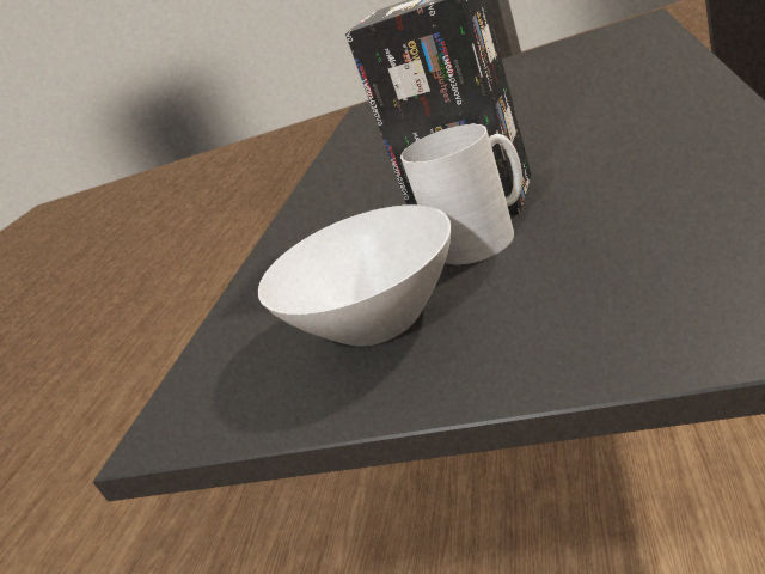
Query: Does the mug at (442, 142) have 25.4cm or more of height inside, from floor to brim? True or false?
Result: False
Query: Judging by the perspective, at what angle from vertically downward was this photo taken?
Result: 63°
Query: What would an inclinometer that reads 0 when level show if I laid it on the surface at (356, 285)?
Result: 49°
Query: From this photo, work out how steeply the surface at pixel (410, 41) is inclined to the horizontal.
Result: 90°
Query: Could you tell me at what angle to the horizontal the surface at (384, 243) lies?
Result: 55°
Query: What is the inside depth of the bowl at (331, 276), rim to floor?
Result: 7.5cm
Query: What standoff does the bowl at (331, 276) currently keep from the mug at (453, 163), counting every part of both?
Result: 0.8cm
